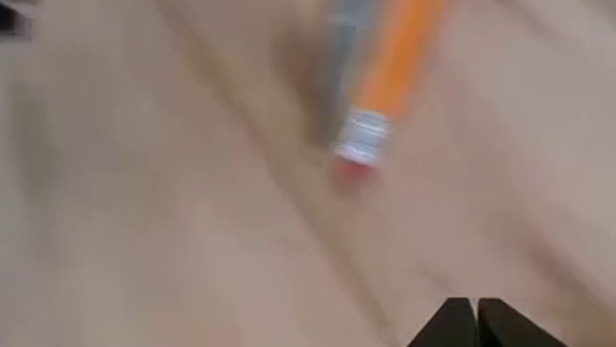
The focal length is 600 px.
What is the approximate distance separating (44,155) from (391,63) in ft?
0.636

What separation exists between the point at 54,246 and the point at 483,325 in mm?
230

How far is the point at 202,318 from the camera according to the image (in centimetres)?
20.1

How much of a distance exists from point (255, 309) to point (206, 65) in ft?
0.293

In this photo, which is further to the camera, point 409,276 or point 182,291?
point 182,291

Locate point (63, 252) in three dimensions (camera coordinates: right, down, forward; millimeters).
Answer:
(-100, 34, 270)

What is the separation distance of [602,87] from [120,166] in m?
0.187

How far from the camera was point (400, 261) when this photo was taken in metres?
0.150

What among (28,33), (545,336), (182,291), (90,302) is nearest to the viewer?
(545,336)

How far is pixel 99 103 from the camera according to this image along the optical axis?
269 mm

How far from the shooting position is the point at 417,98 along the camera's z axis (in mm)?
156

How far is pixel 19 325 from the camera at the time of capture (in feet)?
0.939

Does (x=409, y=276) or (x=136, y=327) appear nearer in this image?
(x=409, y=276)

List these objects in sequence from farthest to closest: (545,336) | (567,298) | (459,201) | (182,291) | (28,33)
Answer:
(28,33) > (182,291) > (459,201) > (567,298) > (545,336)

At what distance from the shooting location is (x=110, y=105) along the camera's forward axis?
0.863 ft

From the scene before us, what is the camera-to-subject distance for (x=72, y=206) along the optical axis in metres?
0.271

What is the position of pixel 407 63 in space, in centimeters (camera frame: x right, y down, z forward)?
(2.7, -2.9, 15.9)

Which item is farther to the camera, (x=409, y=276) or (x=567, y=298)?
(x=409, y=276)

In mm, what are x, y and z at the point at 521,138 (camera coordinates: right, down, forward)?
(49, -8, 133)

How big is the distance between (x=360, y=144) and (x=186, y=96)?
89 millimetres

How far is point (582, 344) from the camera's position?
0.114m

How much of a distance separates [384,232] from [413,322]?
2.5 cm

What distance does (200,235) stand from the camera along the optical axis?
20.9 centimetres
